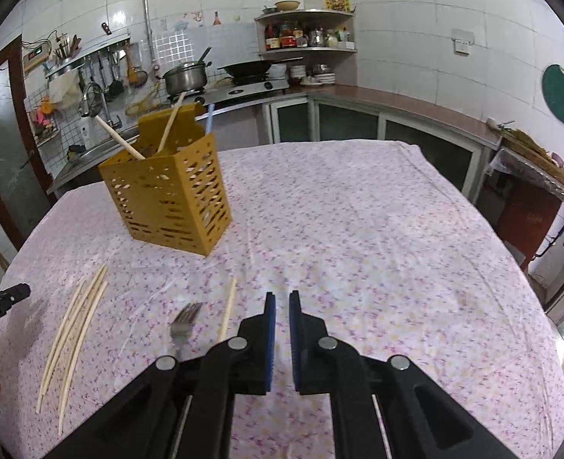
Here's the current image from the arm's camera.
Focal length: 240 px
how far away is the point at 111,172 from the camera in this shot
Give it in centimeters. Answer in a sentence. From the look of it, the point at 111,172 is 23.6 centimeters from the camera.
how far away is the point at 268,279 from the camera in this shot
Give it in centimeters. Answer in a sentence. From the look of it, the point at 268,279 is 24.2 centimeters from the camera.
how far away is the point at 226,140 from the camera in this shot
Give it in centimeters. Answer in a sentence. From the look of it, the point at 226,140 is 122.2 centimeters from the camera.
how far away is the point at 266,169 from the camera in this shot
Give it in centimeters. Answer in a sentence. From the look of it, the point at 266,169 is 43.6 centimeters from the camera.
how far away is the point at 349,359 from the camera in this shot
Give it in centimeters. Answer in a sentence. From the look of it, the point at 349,359 is 6.5 centimeters from the camera.
how far away is the point at 448,387 from the camera in this shot
Give it in centimeters. Answer in a sentence. From the look of it, the point at 448,387 is 12.6 centimeters from the camera.
Looking at this photo, what's the depth of the point at 308,103? Give it in centimeters. Answer in a sentence. From the lens, the point at 308,103 is about 132.3 centimeters away.
How far do you reckon the point at 266,169 is from the point at 226,140? Give it in centimeters. Answer in a sentence. A string stretched from the point at 266,169 to the point at 226,140 would measure 91.6 centimeters.
